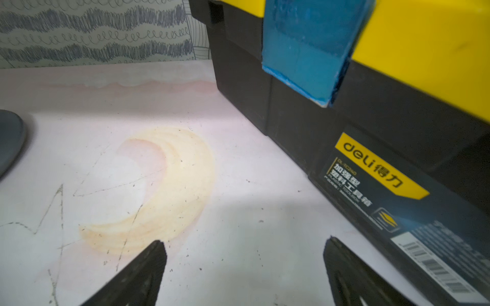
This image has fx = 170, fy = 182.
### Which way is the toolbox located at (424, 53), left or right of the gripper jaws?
right

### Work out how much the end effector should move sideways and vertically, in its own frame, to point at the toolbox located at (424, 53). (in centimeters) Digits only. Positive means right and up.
6.6, 8.9

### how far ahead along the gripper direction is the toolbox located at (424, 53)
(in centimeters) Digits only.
0.8

